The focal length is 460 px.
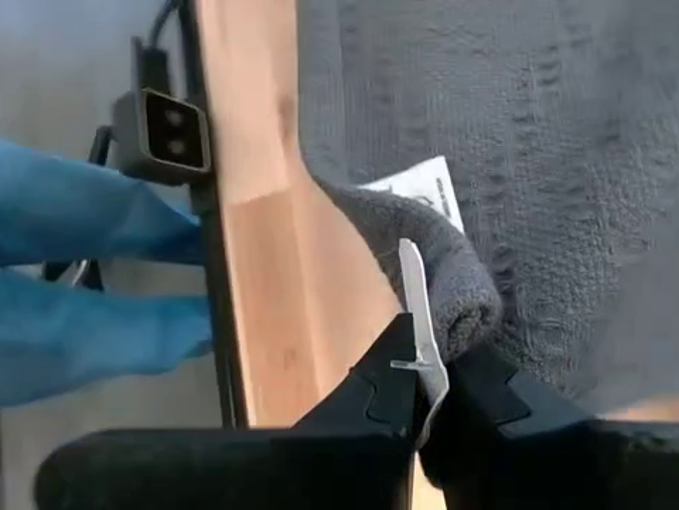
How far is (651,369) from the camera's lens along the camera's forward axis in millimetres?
180

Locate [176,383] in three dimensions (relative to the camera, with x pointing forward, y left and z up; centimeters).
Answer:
(116.9, 40.2, -31.7)

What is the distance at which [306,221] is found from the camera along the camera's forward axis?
0.276 meters

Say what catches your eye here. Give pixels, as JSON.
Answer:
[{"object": "white label", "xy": [408, 191]}]

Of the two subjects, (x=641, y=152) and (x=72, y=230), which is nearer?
(x=641, y=152)

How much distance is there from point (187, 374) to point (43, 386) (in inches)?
19.41

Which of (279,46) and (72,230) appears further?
(72,230)

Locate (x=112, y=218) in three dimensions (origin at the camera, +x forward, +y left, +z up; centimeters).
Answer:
(79.0, 37.3, 6.0)

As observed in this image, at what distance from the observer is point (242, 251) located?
0.298 m

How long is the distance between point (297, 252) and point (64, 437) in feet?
4.278

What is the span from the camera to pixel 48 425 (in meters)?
1.290

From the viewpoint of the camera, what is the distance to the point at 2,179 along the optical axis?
637mm

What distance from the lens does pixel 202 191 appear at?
1.013 ft

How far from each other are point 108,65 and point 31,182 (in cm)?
99.7

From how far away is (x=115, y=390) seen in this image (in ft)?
4.052

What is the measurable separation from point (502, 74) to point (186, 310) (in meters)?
0.805

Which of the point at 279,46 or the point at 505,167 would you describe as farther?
the point at 279,46

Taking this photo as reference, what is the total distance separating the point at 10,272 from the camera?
0.679 meters
